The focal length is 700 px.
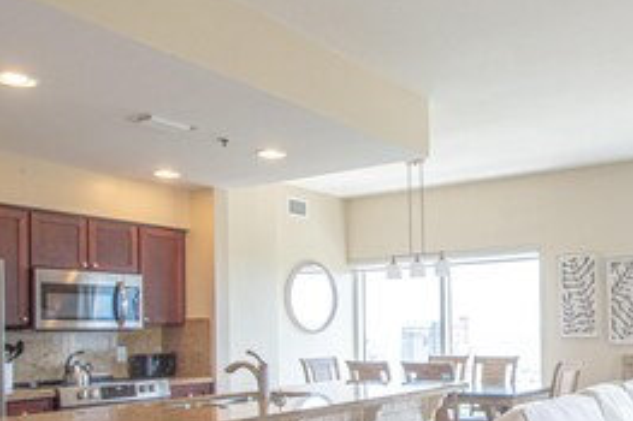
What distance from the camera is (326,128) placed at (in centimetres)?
409

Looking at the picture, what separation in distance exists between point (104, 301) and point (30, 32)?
2926 millimetres

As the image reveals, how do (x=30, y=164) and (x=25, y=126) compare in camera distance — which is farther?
(x=30, y=164)

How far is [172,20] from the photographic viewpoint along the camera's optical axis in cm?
316

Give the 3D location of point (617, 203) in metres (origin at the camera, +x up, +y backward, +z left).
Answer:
(0.09, -5.96, -2.71)

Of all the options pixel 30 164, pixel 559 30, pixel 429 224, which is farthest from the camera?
pixel 429 224

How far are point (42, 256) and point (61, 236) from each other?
0.67ft

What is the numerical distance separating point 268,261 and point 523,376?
8.87ft

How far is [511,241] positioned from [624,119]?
7.14ft

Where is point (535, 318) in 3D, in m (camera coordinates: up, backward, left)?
(-1.05, -6.49, -2.12)

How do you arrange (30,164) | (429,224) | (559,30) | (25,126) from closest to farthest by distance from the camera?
(559,30) → (25,126) → (30,164) → (429,224)

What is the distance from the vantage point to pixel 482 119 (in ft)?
16.1

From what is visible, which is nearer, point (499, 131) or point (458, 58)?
point (458, 58)

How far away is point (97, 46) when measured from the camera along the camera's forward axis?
10.3ft

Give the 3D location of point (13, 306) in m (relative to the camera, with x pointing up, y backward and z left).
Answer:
(-0.67, -5.22, 1.90)

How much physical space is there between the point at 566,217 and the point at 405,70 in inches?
118

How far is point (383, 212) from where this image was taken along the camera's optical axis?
775 cm

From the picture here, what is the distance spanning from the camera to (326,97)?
12.6ft

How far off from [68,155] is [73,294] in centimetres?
103

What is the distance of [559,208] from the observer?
6368 millimetres

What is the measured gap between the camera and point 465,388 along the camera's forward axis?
16.2ft

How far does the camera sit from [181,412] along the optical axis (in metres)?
3.21

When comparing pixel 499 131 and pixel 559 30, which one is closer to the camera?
pixel 559 30
